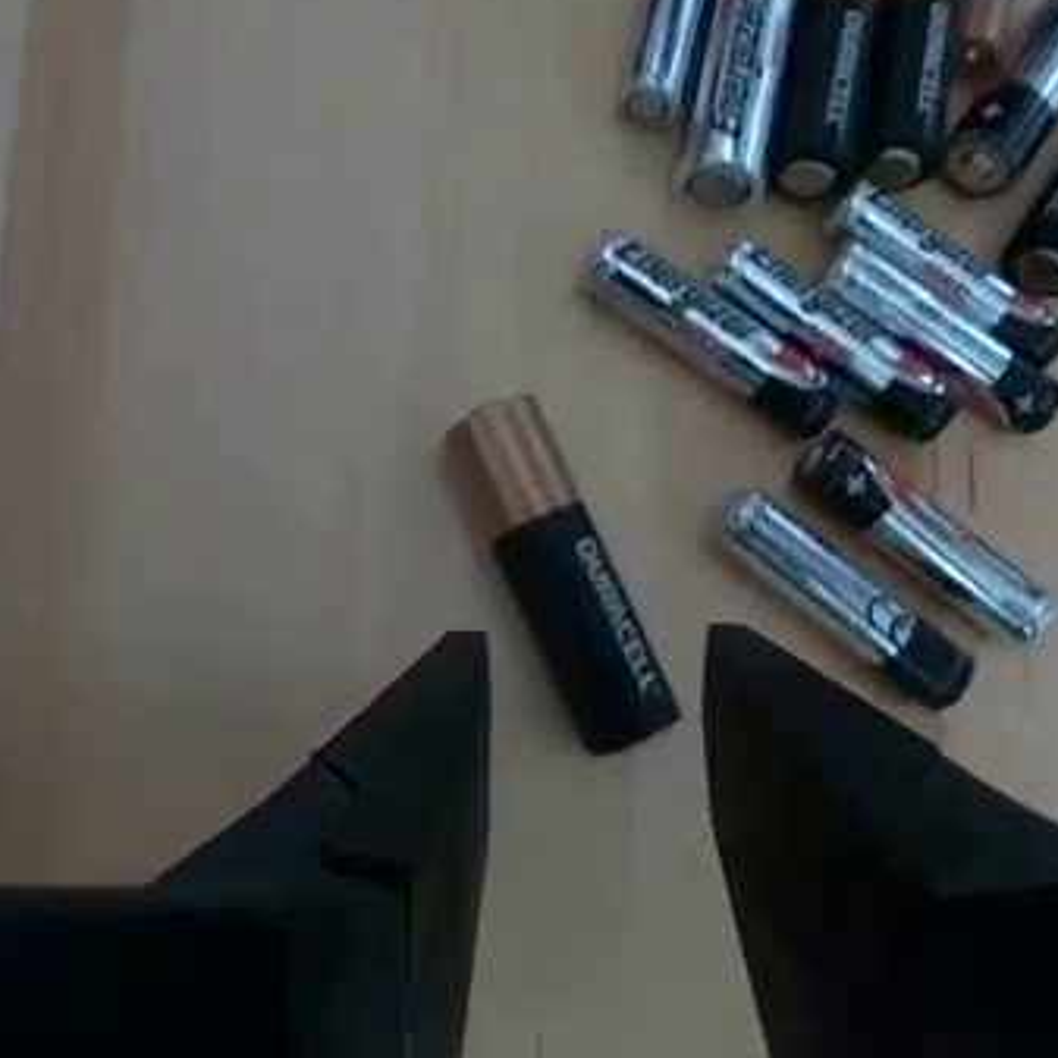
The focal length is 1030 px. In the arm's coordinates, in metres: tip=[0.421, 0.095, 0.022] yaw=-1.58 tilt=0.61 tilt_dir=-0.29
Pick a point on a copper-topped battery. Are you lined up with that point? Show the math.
Copper-topped battery: pixel (563, 576)
Spot straight below the gripper: (511, 683)
Offset right in the picture ≈ 0.006 m
Offset up in the picture ≈ 0.014 m
Picture right, in the arm's axes = (cos(yaw), sin(yaw)) = (cos(-1.58), sin(-1.58)) = (-0.009, -1.000)
Picture up, in the arm's axes = (-sin(yaw), cos(yaw)) = (1.000, -0.009)
Move = offset right × picture right + offset up × picture up = 0.006 × (-0.009, -1.000) + 0.014 × (1.000, -0.009) = (0.014, -0.006) m
Target = tip + move = (0.421, 0.095) + (0.014, -0.006) = (0.435, 0.089) m
Length of the move = √(0.014² + (-0.006)²) = 0.015 m
Lined up (within 0.02 m)? 0.015 < 0.02, so yes
